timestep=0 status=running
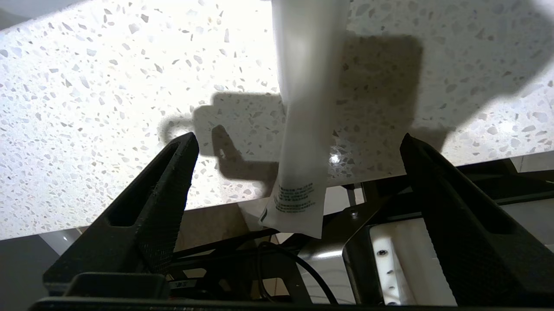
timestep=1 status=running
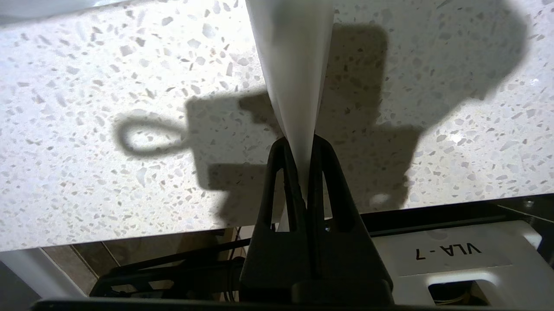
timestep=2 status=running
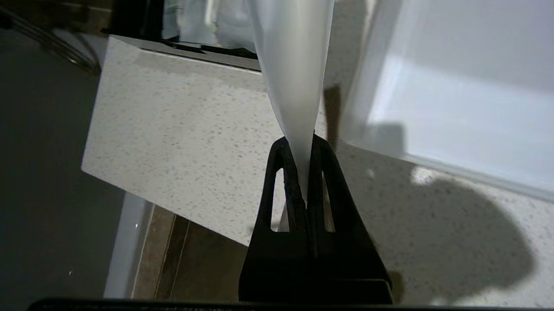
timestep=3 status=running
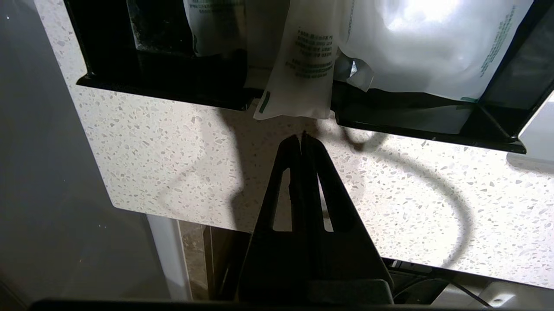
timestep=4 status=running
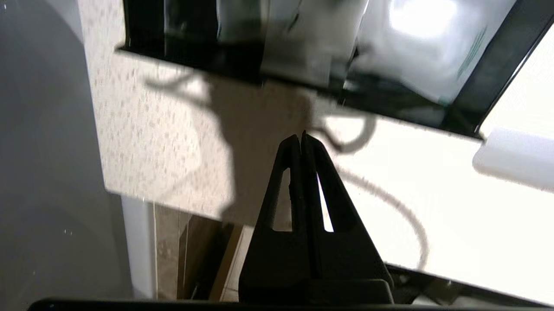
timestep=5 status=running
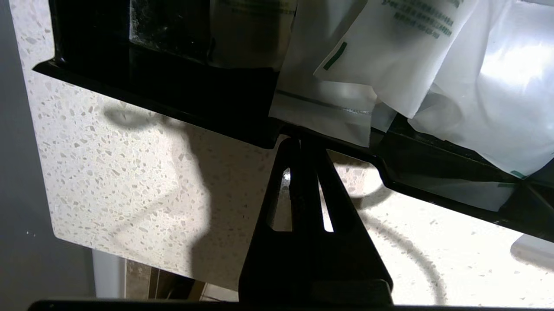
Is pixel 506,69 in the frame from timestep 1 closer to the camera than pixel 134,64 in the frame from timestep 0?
yes
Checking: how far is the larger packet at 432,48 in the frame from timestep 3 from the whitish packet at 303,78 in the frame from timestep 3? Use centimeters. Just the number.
5.8
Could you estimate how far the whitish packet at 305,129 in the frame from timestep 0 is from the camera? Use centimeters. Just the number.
12.9
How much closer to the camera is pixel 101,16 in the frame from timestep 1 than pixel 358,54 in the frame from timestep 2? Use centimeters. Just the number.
14.1
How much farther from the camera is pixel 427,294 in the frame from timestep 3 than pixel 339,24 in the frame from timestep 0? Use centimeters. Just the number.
31.6
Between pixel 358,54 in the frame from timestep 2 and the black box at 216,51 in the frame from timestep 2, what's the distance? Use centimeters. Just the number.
12.7
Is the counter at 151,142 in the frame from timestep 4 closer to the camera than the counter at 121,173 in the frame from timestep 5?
no
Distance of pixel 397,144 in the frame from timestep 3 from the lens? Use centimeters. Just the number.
19.7
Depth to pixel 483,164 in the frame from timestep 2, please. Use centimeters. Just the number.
22.9
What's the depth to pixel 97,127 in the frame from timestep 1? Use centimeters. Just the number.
14.1
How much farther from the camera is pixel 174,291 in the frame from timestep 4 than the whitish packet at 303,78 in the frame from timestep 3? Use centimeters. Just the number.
77.3
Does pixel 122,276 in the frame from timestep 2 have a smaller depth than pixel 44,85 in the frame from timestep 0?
no
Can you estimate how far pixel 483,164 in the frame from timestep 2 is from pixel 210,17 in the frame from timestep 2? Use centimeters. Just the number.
28.5
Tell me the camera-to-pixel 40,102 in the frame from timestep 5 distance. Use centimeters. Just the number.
16.5
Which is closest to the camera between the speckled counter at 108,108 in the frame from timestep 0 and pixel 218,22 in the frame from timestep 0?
pixel 218,22 in the frame from timestep 0
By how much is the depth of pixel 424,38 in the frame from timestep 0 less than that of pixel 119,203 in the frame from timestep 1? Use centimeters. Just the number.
4.8
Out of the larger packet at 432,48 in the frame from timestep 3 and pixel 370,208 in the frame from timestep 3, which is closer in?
larger packet at 432,48 in the frame from timestep 3
